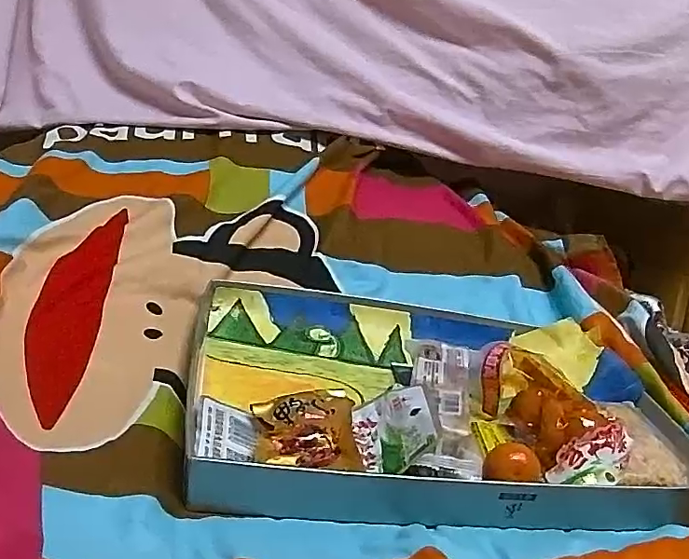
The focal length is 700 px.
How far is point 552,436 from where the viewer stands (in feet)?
1.389

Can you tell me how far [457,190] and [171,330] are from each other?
0.446 meters

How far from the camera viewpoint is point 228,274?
0.600 m

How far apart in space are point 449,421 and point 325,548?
0.119m

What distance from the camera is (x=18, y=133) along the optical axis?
31.50 inches

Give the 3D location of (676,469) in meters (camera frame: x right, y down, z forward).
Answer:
(0.233, 0.116, 0.424)

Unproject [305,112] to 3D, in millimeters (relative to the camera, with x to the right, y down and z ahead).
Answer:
(-40, -196, 794)

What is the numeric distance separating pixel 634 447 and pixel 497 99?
48.7 centimetres

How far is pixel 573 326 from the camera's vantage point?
622 mm

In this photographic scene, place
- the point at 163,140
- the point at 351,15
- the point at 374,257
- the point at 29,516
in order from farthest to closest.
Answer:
the point at 351,15 → the point at 163,140 → the point at 374,257 → the point at 29,516

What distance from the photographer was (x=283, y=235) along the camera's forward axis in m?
0.649

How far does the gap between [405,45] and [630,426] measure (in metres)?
0.534

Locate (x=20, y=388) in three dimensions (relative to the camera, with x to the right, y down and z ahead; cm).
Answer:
(-19.5, 6.2, 38.1)

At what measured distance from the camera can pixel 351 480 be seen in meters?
0.351

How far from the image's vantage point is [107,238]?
1.840ft

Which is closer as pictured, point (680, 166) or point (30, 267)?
point (30, 267)

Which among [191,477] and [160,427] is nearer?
[191,477]

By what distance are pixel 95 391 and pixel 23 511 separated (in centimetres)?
13.8

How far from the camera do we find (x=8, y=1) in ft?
2.774

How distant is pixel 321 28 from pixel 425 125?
0.591ft

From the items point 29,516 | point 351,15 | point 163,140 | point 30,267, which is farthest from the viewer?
point 351,15

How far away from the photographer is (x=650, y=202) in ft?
3.094

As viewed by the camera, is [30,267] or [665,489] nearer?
[665,489]
